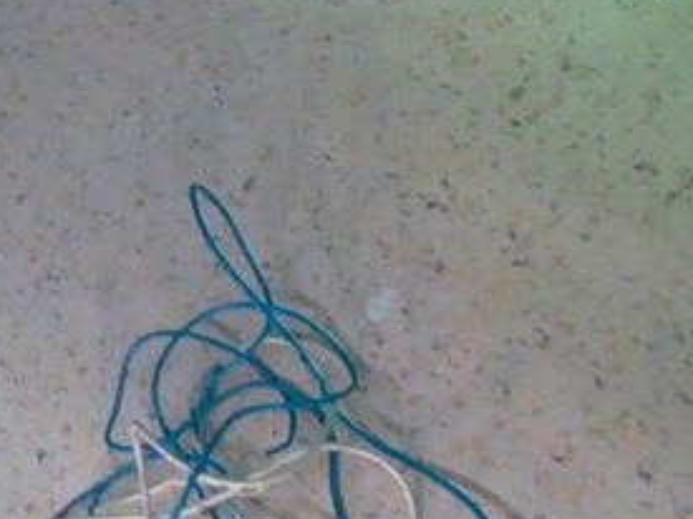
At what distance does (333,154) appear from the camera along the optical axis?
0.970ft

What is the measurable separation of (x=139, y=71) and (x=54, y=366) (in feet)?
0.35

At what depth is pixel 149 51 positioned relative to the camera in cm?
34.7

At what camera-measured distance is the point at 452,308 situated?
26.0 centimetres

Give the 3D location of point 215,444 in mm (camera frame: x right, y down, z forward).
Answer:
(-37, 52, 274)

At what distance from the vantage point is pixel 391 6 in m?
0.31

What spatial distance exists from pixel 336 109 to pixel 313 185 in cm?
2.6

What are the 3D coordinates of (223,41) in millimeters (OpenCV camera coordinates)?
(-42, -73, 333)

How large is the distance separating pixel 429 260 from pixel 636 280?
5.5 centimetres

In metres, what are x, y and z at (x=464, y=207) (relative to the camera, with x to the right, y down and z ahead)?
(0.032, -0.014, 0.270)

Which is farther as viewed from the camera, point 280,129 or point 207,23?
point 207,23

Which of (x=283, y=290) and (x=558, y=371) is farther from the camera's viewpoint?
(x=283, y=290)

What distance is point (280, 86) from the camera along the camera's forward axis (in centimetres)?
31.5

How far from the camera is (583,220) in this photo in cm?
25.4

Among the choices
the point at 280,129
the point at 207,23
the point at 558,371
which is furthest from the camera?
the point at 207,23

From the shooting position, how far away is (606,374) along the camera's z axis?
0.24 meters

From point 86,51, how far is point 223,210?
10.1 centimetres

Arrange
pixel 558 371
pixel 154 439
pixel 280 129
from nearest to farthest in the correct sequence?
pixel 558 371 → pixel 154 439 → pixel 280 129

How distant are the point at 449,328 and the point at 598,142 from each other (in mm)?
62

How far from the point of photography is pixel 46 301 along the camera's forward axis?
32.2 cm

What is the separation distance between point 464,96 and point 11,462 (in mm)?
177

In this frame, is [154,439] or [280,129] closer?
[154,439]

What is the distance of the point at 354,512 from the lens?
0.25 meters
